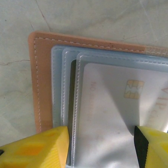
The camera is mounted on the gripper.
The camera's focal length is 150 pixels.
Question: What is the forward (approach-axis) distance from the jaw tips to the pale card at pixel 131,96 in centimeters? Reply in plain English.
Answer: The forward offset of the pale card at pixel 131,96 from the gripper's fingertips along the tool axis is 0.7 centimetres.

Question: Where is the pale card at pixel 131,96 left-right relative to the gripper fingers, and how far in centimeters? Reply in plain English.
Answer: Taken left-right from the claw, the pale card at pixel 131,96 is located 1.8 centimetres right.

